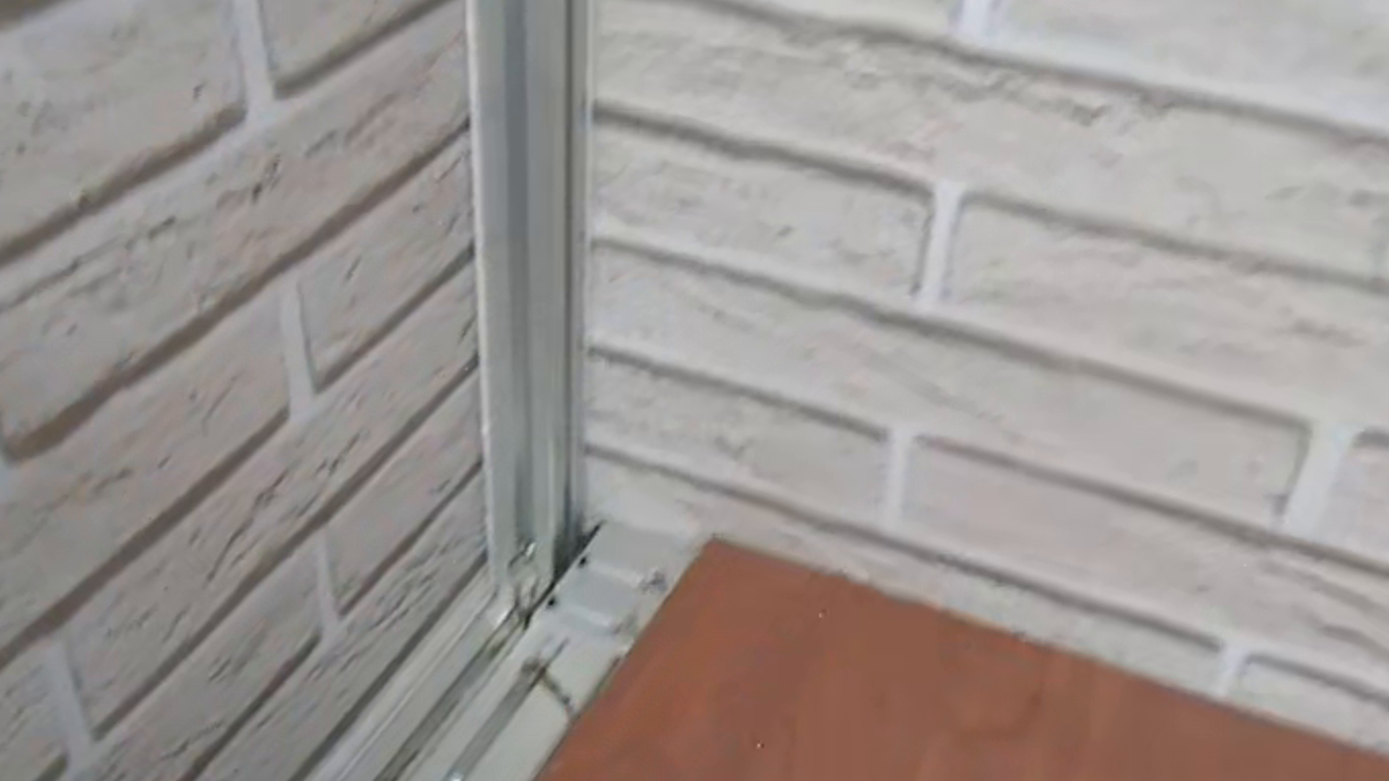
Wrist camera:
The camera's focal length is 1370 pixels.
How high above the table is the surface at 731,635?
0.0 cm
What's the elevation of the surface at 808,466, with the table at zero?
4.4 cm
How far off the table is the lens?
35.0 cm
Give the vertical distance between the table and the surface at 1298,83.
21.8 cm
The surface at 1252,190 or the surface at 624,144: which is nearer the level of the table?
the surface at 624,144
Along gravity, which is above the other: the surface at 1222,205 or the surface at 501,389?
the surface at 1222,205
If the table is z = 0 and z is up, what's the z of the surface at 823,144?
17.0 cm
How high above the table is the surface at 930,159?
17.3 cm
